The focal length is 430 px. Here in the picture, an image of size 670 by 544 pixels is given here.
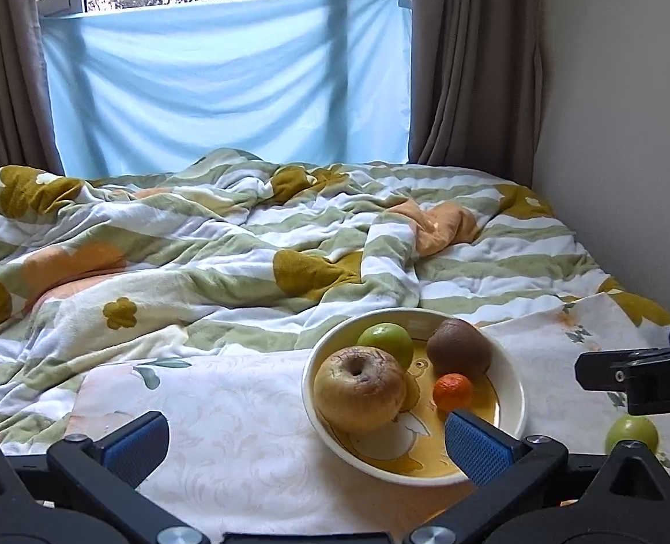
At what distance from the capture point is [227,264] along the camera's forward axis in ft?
2.659

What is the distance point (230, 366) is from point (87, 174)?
1.395 m

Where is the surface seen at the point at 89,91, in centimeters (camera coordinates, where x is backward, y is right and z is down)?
(-126.8, -85.9, -67.4)

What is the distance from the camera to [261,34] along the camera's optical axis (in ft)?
4.241

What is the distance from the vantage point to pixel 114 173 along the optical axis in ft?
4.742

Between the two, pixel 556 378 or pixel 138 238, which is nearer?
pixel 556 378

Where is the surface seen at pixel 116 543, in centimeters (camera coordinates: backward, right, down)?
(-5.0, -3.3, 4.1)

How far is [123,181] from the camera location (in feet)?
4.059

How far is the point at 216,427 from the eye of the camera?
0.347m

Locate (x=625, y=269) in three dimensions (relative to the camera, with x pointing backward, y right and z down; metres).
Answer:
(-0.968, 0.785, -0.026)

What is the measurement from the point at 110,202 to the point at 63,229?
12.8cm

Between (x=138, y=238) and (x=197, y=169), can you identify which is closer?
(x=138, y=238)

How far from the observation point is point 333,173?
1246mm

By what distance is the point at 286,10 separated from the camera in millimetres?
1258

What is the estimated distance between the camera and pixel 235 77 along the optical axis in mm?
1361

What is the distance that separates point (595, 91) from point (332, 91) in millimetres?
885

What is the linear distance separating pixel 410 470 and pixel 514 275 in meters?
0.662

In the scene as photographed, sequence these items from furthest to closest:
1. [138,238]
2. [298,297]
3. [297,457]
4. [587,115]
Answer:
[587,115] > [138,238] > [298,297] > [297,457]

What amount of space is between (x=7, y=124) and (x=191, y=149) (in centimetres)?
68.5

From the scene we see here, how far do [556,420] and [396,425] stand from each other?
15.9 centimetres

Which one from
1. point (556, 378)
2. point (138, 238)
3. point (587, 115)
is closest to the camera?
point (556, 378)

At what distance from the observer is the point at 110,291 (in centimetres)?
72.8

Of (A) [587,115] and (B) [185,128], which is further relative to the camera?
(B) [185,128]
